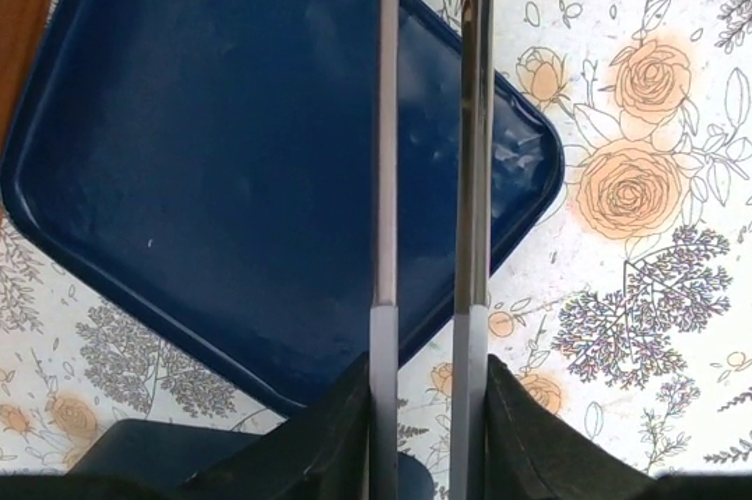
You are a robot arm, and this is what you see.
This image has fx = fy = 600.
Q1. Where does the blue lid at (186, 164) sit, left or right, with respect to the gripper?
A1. Left.

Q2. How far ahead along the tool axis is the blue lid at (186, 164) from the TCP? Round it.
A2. 12 cm.

